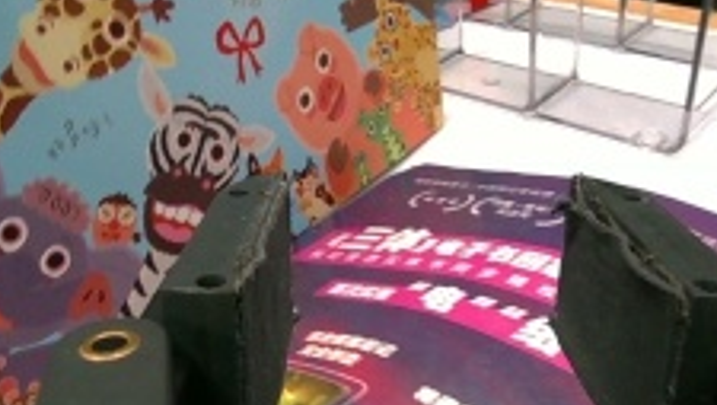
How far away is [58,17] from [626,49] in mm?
335

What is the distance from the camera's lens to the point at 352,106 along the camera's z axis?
0.306 meters

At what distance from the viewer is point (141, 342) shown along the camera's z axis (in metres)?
0.071

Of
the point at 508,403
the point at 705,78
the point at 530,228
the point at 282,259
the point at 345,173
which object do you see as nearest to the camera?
the point at 282,259

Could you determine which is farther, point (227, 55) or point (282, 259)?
point (227, 55)

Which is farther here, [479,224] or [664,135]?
[664,135]

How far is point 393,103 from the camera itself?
32.8cm

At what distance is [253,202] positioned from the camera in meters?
0.097

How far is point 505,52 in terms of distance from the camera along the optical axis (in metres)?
0.433

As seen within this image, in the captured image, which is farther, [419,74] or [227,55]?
[419,74]

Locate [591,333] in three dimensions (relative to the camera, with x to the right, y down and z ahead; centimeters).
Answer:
(3.2, 1.8, 9.4)

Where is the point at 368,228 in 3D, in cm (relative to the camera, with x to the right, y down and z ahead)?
(0.4, 0.9, 25.1)

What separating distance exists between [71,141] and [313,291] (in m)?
0.087

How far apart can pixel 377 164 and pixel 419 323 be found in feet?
0.480

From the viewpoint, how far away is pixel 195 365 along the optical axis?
2.96 inches

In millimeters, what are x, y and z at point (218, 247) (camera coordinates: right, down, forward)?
(-17, 5, 84)

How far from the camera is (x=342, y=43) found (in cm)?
29.4

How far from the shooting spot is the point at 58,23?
20.3cm

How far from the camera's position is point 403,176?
29.0cm

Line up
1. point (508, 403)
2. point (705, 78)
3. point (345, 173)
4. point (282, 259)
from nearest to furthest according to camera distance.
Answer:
point (282, 259) < point (508, 403) < point (345, 173) < point (705, 78)

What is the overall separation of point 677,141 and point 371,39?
149 mm

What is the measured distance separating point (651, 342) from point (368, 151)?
246 millimetres

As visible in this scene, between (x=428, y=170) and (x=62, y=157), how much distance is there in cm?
14.1
